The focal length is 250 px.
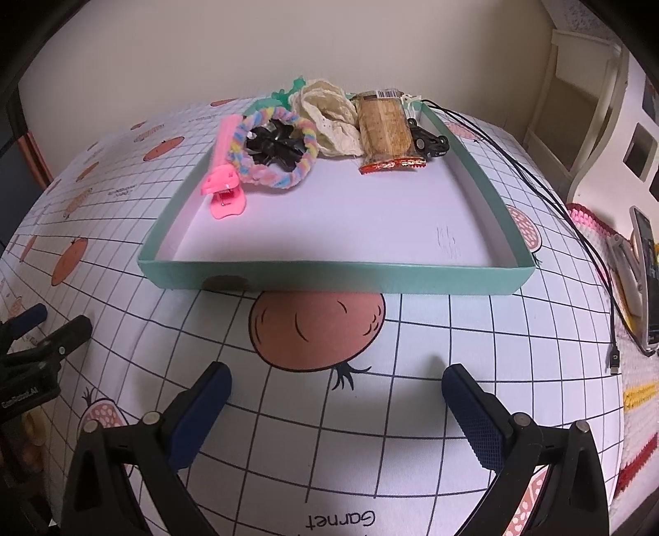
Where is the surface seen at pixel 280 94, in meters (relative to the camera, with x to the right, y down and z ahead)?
(-0.058, -0.213, 0.208)

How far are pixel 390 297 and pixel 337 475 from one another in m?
0.093

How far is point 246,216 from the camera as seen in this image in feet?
0.554

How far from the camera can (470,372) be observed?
4.39 inches

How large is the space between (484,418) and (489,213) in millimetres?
150

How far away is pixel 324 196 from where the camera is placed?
0.179 m

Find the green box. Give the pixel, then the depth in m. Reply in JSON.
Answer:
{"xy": [330, 278], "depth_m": 0.124}

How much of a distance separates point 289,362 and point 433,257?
4.15 inches

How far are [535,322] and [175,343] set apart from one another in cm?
21.8

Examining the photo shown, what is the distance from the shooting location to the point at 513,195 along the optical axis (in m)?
0.201

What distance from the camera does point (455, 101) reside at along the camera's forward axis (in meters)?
0.372

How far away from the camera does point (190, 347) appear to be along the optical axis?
0.118 meters

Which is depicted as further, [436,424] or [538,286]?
[538,286]

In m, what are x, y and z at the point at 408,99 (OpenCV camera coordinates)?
(0.087, -0.226, 0.226)

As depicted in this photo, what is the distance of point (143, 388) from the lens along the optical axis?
0.339 feet

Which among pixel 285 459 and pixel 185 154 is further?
pixel 185 154

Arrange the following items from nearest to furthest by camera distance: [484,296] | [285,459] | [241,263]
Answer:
[285,459] < [241,263] < [484,296]

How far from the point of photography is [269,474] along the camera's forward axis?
0.286 ft
